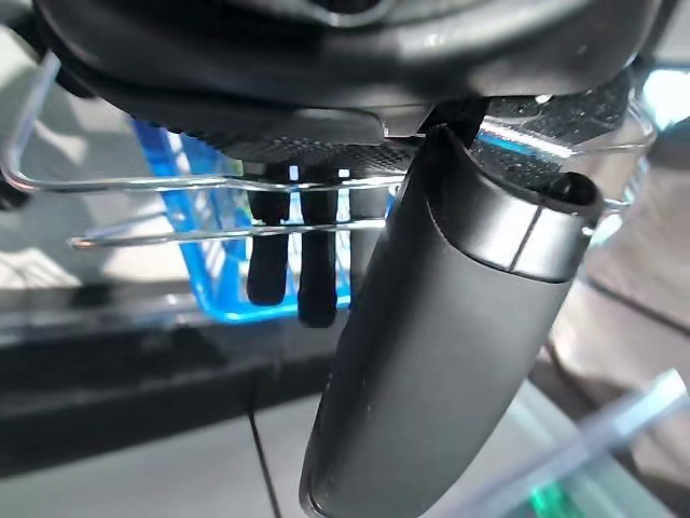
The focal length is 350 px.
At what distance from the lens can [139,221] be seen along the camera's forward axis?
504 mm

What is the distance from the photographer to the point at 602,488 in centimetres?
70.5

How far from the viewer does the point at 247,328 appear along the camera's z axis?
0.556 metres

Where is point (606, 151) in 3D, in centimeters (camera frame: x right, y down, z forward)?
(53.1, -21.5, 73.3)

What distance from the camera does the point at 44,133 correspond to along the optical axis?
0.415 meters

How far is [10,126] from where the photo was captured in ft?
1.296

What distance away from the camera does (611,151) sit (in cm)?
72.5

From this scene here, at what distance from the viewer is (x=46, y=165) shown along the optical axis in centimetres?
43.3

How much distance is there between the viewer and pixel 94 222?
0.480 m

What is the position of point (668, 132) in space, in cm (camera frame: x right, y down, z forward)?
(67.9, -26.2, 74.6)

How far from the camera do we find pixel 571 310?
0.963 metres
